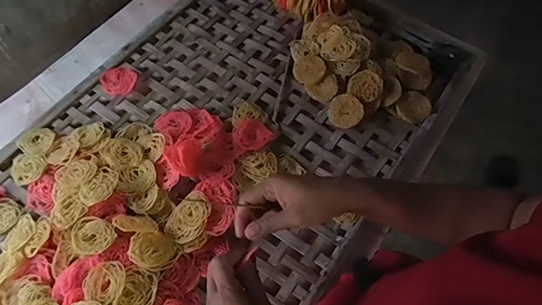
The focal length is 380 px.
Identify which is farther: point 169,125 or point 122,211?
point 169,125

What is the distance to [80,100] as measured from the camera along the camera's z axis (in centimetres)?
76.9

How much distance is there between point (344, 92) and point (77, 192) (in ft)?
1.730

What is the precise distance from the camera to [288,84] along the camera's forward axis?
2.620 feet

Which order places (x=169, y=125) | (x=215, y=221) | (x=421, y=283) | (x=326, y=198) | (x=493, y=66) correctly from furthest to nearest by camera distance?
(x=493, y=66)
(x=169, y=125)
(x=215, y=221)
(x=326, y=198)
(x=421, y=283)

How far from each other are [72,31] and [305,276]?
1151 millimetres

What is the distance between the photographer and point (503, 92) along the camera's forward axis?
1522 millimetres

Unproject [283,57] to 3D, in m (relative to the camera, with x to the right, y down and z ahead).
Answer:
(0.028, -0.208, 0.830)

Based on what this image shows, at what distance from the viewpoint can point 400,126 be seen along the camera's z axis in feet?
2.494

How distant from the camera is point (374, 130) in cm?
75.9

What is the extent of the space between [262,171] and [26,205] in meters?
0.420

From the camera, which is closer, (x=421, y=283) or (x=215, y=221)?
(x=421, y=283)

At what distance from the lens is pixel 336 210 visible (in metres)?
0.416

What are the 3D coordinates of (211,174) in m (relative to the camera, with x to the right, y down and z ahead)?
(-0.108, 0.040, 0.689)

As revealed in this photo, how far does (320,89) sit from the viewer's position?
0.785 meters

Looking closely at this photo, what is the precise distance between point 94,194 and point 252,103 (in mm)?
338

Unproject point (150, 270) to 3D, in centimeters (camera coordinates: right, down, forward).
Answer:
(-19.0, 18.7, 60.2)

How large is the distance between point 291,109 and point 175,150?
0.255 metres

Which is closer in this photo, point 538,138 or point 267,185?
point 267,185

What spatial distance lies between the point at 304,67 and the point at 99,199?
46.5 cm

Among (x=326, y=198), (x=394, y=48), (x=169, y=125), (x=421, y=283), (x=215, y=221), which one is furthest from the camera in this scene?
(x=394, y=48)

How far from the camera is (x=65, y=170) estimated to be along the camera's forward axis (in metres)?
0.679

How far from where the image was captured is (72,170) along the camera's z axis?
67.7 cm
